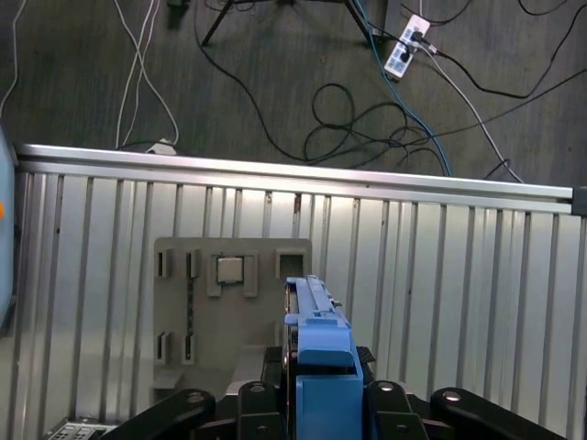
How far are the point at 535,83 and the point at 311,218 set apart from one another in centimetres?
136.9

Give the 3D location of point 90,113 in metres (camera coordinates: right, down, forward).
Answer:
(-0.740, -0.409, 1.328)

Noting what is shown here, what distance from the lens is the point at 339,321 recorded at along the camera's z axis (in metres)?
0.139

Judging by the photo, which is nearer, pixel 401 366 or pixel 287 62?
pixel 401 366

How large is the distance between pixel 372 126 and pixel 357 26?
0.384 m

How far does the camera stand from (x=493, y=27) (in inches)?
53.85

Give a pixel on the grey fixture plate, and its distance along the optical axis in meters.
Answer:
(228, 293), 0.478 meters

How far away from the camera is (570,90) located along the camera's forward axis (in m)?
1.378

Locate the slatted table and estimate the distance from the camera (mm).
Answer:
(440, 274), 498 mm

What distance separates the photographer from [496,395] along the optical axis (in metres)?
0.496

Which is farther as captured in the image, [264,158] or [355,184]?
[264,158]

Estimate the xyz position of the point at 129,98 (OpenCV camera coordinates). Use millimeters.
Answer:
(-595, -463, 1331)

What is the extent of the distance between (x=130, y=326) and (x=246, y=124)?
99.4 cm

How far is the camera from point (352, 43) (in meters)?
1.346

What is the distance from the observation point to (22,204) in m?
0.481

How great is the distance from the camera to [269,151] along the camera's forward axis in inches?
52.75

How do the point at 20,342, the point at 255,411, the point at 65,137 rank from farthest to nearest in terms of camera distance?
the point at 65,137 > the point at 20,342 > the point at 255,411

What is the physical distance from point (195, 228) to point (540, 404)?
53.2cm

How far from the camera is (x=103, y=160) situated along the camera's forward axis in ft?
1.594

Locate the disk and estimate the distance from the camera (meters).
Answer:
(317, 363), 0.121 meters
